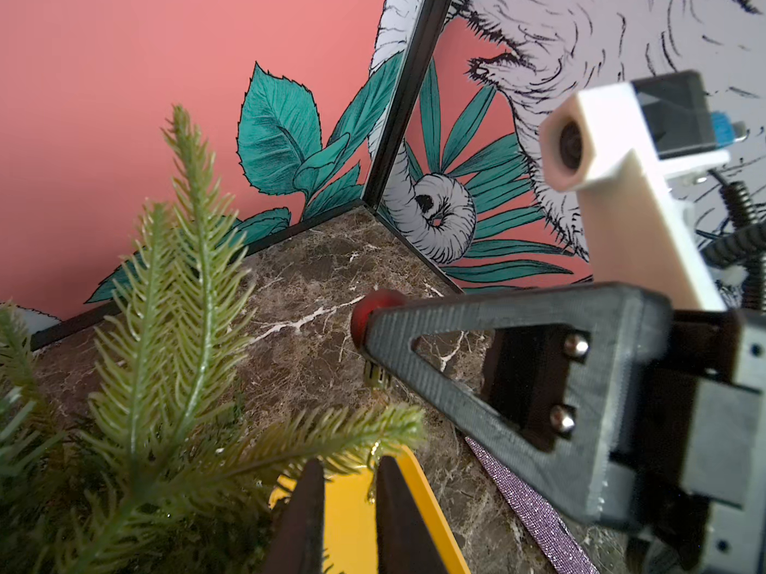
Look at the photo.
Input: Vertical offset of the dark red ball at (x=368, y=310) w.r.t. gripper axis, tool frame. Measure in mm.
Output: up: 19 mm
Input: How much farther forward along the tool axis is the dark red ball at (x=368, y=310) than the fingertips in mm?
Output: about 44 mm
